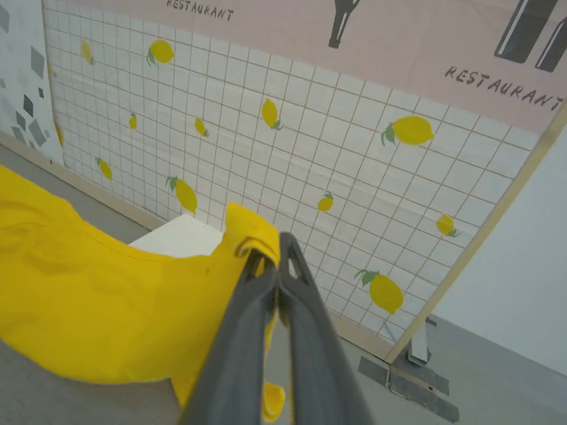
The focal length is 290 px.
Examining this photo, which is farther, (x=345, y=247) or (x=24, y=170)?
(x=24, y=170)

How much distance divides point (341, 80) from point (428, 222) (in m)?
0.319

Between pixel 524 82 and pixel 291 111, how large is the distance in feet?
1.259

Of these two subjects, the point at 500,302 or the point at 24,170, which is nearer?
the point at 500,302

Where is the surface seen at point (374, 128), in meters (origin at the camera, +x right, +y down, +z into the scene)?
(0.170, -0.159, 0.558)

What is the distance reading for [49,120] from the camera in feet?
3.098

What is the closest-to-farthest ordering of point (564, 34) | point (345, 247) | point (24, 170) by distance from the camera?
point (564, 34)
point (345, 247)
point (24, 170)

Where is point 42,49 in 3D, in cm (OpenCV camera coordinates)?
(-74.3, -50.6, 82.2)

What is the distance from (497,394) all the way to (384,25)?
91.9cm

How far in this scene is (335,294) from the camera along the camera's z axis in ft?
2.423

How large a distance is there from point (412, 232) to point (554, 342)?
1.760ft

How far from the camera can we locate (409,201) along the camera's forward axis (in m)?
0.583

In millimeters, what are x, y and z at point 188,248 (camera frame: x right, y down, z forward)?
(-242, 93, 731)

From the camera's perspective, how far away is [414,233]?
602 mm

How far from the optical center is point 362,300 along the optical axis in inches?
28.10

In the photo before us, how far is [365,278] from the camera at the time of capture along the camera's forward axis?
687 millimetres

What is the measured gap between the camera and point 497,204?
1.724 feet

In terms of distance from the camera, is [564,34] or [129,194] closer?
[564,34]

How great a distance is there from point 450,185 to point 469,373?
582 mm

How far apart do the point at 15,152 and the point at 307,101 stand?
1312 millimetres

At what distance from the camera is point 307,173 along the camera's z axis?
646mm

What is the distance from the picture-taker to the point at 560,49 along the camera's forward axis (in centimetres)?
41.8

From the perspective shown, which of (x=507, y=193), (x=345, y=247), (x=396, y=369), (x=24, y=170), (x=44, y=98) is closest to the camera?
(x=507, y=193)
